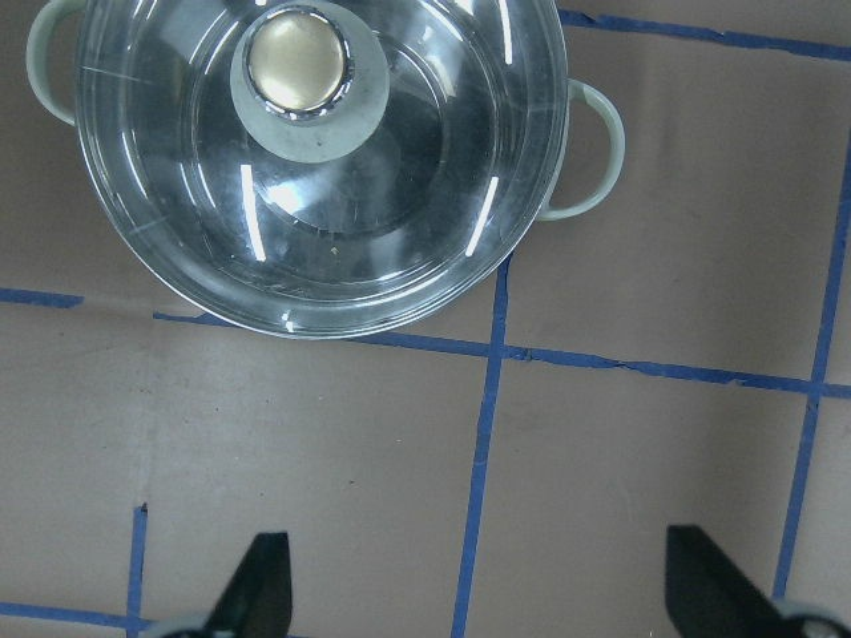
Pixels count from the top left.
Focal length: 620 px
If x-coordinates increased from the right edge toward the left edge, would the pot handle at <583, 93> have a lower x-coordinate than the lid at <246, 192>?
yes
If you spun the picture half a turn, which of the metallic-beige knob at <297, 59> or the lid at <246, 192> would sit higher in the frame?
the lid
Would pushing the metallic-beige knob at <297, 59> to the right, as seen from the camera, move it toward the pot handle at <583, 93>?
yes
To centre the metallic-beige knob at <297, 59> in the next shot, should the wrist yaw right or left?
left
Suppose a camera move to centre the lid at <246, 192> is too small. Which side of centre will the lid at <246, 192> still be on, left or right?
left
